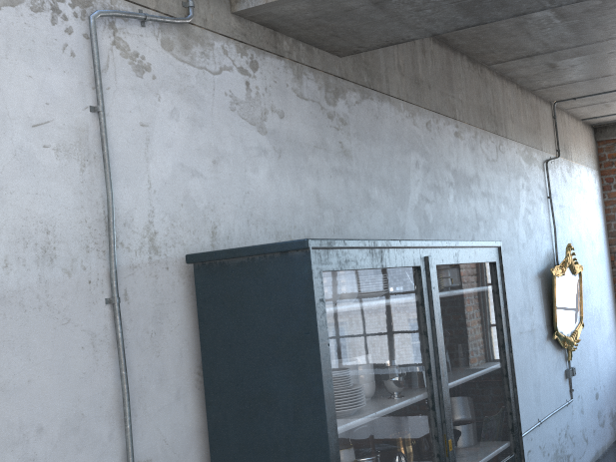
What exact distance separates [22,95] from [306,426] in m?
1.54

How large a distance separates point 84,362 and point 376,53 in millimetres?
3154

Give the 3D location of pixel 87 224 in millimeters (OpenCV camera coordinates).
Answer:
(-776, -25, 3188)

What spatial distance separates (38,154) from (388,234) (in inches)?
108

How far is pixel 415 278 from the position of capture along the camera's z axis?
4.24 meters

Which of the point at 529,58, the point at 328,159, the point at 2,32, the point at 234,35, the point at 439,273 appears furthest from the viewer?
the point at 529,58

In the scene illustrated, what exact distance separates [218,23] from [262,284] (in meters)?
1.33

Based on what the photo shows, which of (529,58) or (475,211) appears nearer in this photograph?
(475,211)

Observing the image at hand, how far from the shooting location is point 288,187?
4.42m

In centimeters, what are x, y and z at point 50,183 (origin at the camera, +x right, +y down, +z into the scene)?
(-87, -16, 306)

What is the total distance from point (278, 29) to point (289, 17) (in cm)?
19

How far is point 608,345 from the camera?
1055cm

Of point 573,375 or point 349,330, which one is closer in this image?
point 349,330

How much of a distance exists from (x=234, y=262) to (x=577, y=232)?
7.15m

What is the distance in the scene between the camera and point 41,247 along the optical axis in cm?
299

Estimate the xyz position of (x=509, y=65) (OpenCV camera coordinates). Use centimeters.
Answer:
(176, -145, 762)

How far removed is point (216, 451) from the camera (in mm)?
3514

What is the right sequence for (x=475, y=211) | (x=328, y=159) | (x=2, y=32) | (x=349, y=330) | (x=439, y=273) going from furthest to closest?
1. (x=475, y=211)
2. (x=328, y=159)
3. (x=439, y=273)
4. (x=349, y=330)
5. (x=2, y=32)

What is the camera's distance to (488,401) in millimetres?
4930

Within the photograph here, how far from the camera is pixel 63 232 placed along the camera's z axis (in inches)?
121

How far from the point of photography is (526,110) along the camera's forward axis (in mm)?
8525

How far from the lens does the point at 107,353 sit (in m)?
3.20
